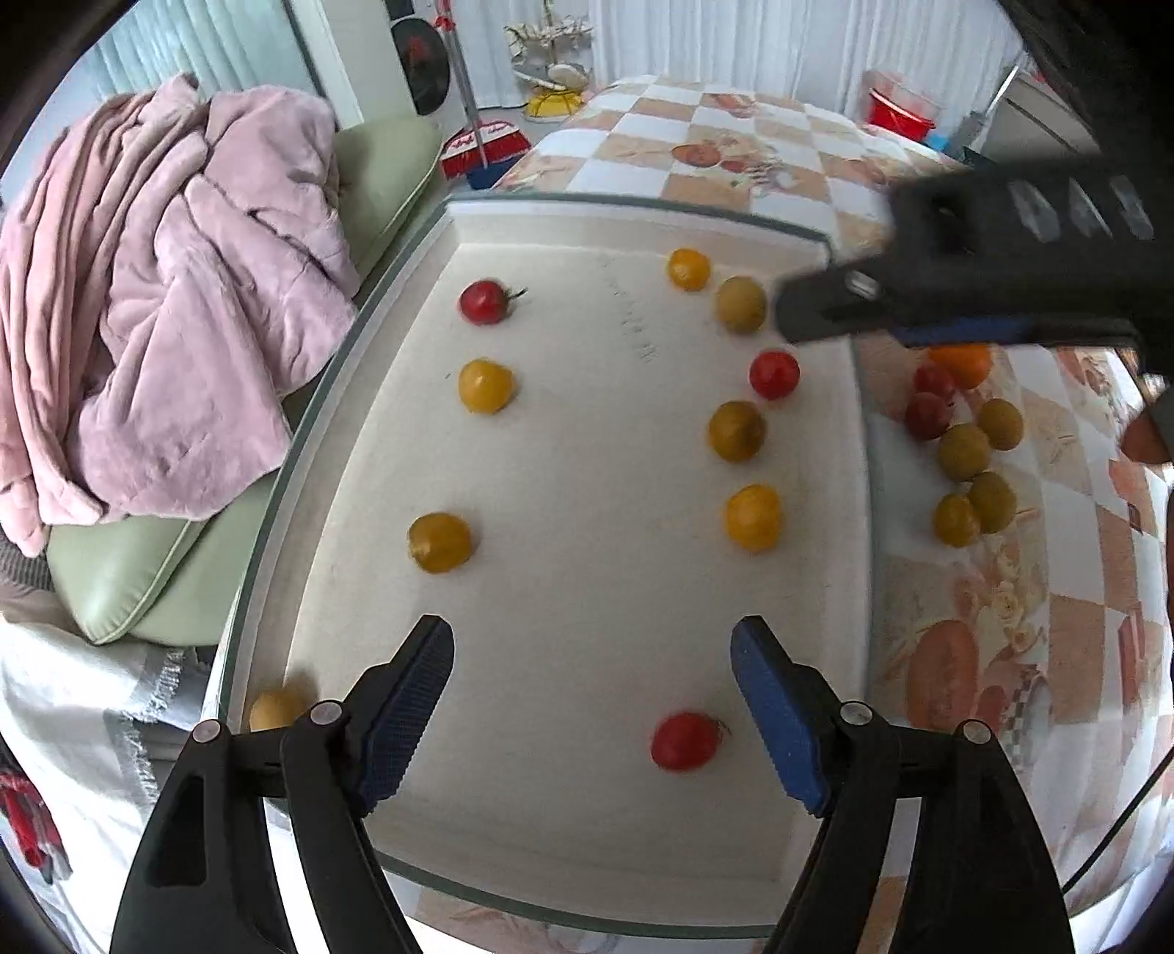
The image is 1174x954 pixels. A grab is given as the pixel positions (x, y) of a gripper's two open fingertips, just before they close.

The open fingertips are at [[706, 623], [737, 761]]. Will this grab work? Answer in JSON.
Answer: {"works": false, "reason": "slips"}

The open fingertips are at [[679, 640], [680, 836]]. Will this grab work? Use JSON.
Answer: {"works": true}

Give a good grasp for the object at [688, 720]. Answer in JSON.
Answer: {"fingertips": [[680, 813], [688, 666]]}

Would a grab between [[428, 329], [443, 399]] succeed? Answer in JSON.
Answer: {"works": false, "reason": "misses"}

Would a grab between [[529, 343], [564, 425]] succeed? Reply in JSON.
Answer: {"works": false, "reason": "misses"}

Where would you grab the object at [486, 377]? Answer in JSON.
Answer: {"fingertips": [[442, 423], [542, 382]]}

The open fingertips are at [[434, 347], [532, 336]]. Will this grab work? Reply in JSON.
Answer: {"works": false, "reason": "slips"}

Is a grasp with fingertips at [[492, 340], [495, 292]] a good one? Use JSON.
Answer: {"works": true}

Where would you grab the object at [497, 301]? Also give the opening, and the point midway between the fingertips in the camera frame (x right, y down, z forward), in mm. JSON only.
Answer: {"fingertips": [[470, 359], [504, 279]], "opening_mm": 56, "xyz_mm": [-49, -89, 200]}

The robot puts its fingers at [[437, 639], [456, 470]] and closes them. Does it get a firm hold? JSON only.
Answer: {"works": true}

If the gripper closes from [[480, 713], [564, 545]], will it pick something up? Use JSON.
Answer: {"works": false, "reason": "misses"}

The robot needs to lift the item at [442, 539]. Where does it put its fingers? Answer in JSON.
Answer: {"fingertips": [[409, 597], [487, 503]]}

